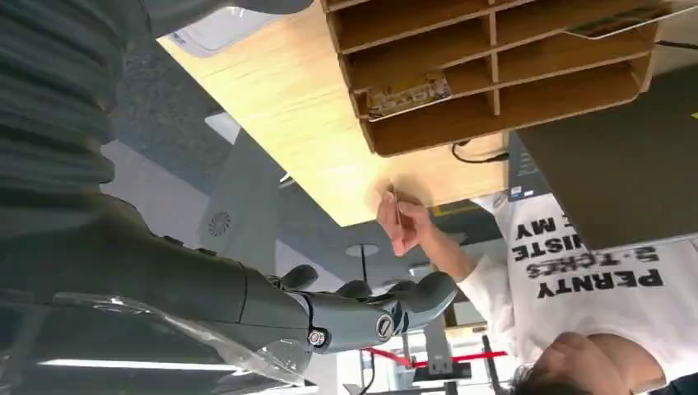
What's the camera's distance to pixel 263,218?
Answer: I'd say 130.5 cm.
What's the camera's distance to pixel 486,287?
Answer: I'd say 86.9 cm.
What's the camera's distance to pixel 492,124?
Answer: I'd say 28.2 cm.
